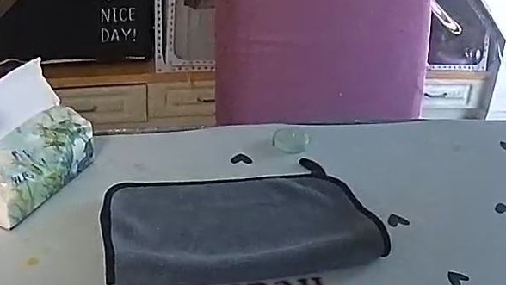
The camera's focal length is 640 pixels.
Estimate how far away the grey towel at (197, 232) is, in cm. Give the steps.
True size ≈ 29.5 cm
Endpoints: (102, 245), (370, 210)
Apparent size = √((370 − 102)² + (245 − 210)²) = 270 px
Depth = focal length × true size / apparent size = 640 × 29.5 / 270 = 69.9 cm
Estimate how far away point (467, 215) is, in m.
0.770
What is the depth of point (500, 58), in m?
2.525
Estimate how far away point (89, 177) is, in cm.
77.5
